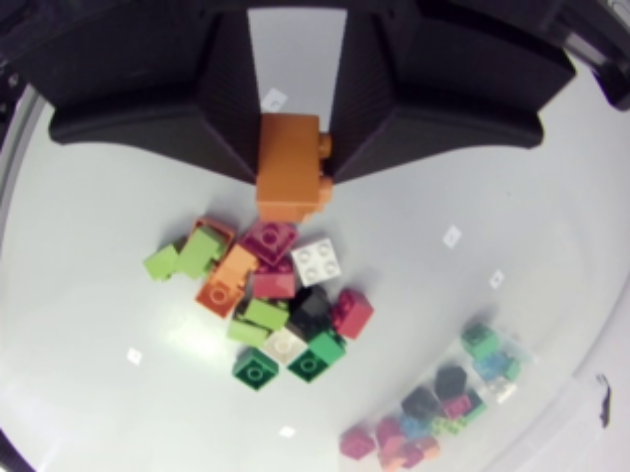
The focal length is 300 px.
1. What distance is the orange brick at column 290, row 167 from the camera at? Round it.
0.09 m.
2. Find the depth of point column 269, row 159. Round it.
0.09 m.
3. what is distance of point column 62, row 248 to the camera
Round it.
0.22 m.
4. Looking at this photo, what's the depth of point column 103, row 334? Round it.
0.24 m.
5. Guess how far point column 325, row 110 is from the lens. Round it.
0.23 m.
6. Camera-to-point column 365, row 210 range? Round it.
0.25 m.
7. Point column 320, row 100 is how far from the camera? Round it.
0.22 m.
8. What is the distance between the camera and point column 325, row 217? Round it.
0.24 m.
